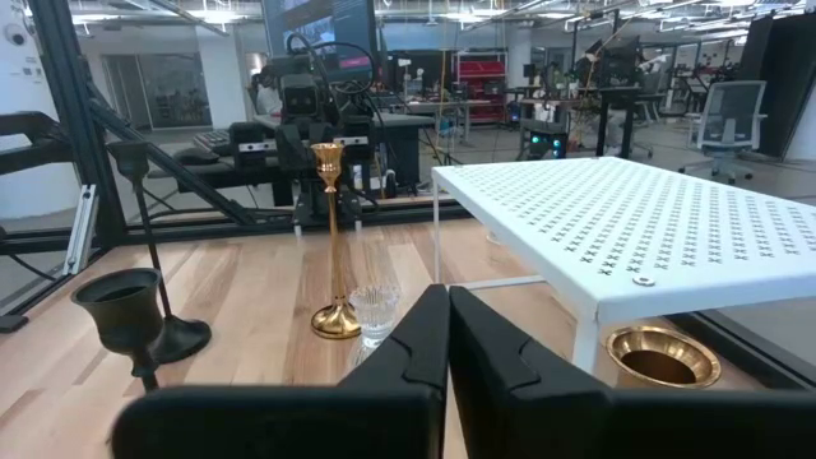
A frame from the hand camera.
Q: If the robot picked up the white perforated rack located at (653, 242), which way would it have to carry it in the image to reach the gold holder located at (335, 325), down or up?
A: down
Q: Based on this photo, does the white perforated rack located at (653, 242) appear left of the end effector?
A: no
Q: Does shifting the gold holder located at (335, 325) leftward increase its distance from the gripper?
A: yes
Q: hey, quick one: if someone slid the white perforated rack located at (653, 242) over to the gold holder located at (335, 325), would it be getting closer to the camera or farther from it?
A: farther
